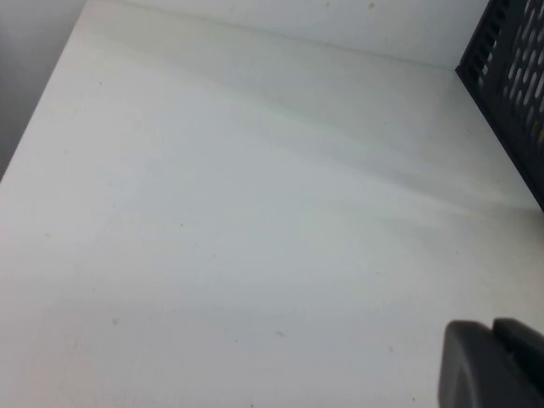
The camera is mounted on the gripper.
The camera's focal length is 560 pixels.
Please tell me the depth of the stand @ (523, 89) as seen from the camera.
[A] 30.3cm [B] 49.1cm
B
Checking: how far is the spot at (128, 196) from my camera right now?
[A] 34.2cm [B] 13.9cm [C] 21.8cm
A
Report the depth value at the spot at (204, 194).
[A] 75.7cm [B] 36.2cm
B
